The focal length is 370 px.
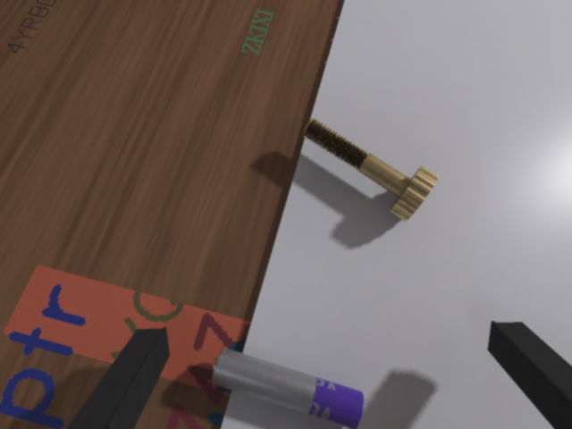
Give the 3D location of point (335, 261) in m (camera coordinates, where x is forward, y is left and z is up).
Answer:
(0.130, -0.017, -0.016)

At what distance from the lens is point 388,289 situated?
127 mm

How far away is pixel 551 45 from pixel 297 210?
14.5 centimetres

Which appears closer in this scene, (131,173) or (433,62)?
(131,173)

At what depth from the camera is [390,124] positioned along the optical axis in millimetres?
151

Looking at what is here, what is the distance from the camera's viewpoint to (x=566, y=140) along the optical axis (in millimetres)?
152

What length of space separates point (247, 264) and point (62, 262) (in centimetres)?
6.4

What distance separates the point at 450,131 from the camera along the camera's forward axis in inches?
5.96

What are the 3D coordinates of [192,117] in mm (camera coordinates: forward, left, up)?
(151, 38, 40)

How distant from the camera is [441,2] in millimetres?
177

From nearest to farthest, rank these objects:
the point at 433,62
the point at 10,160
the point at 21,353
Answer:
the point at 21,353
the point at 10,160
the point at 433,62

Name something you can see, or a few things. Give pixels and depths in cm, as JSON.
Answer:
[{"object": "battery", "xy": [289, 388], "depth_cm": 10.6}, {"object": "bolt", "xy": [376, 170], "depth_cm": 12.9}]

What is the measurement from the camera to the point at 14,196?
0.136 metres

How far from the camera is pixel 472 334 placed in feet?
0.405

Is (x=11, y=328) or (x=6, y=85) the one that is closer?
(x=11, y=328)

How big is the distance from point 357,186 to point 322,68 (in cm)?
5.9

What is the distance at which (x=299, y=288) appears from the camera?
0.126m

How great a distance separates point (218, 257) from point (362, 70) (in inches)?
3.96
